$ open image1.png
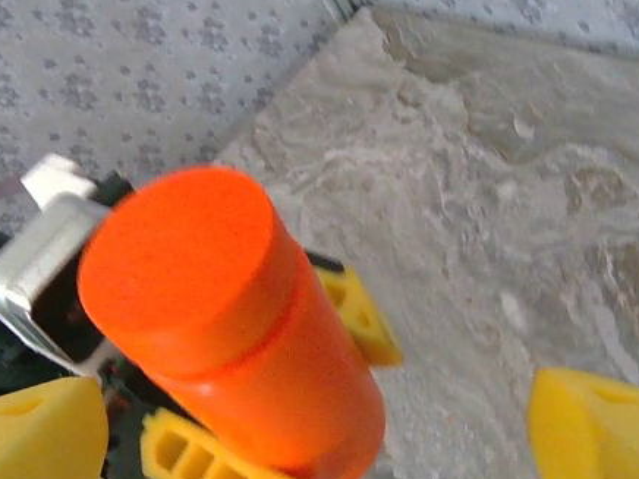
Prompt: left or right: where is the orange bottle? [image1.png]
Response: left

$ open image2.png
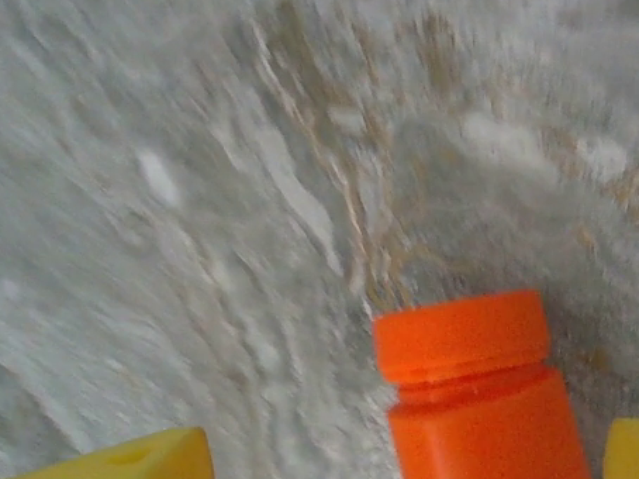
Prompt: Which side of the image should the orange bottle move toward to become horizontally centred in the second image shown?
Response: left

